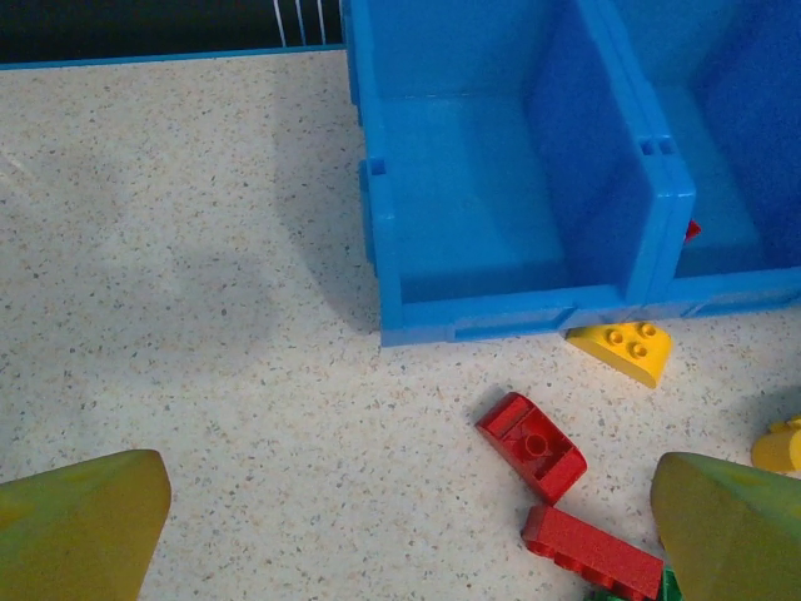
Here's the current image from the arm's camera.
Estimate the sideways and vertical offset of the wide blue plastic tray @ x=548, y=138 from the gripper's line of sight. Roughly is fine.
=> It needs 4 inches to the right and 1 inch up.
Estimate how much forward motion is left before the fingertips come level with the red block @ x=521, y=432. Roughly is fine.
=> Close to 6 inches.
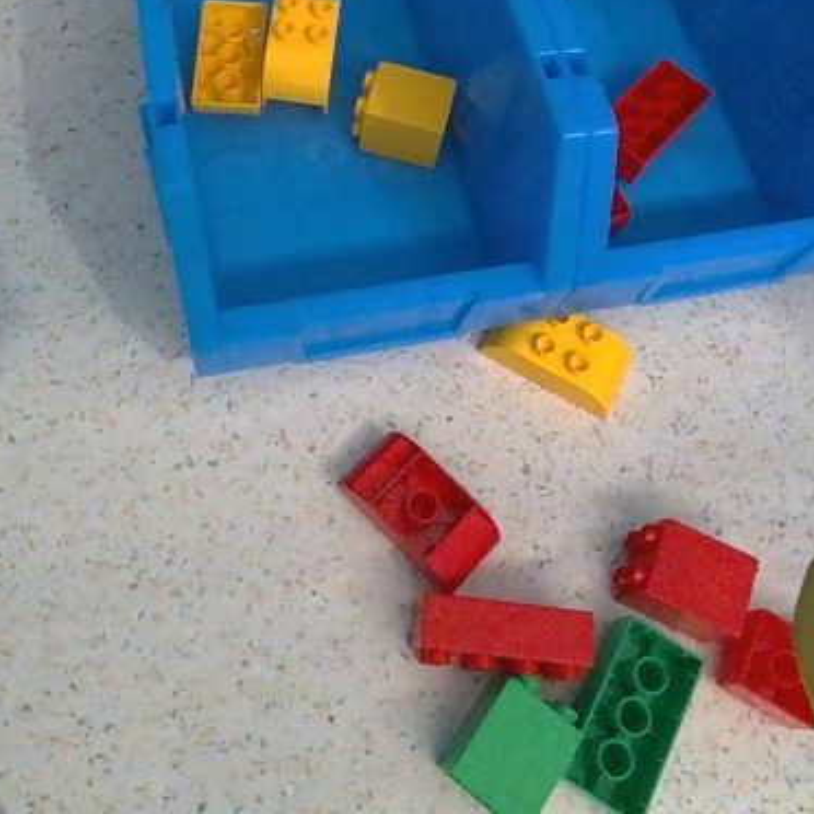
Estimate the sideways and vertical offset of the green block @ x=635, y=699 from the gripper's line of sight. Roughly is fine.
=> It needs 4 inches to the right and 8 inches down.
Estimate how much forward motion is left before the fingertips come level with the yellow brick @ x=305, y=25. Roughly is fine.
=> Close to 14 inches.
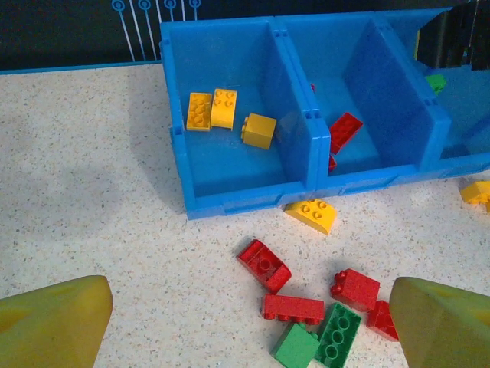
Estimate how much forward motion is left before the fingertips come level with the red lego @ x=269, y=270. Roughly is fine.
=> Close to 8 inches.
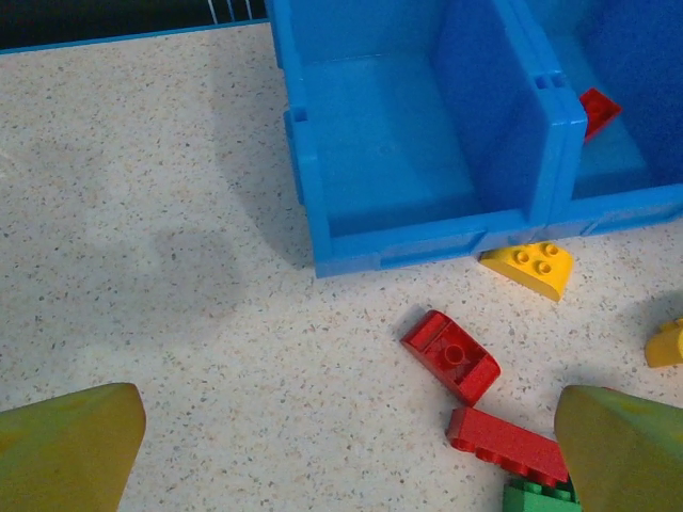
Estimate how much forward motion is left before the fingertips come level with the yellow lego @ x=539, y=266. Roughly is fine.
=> Close to 8 inches.
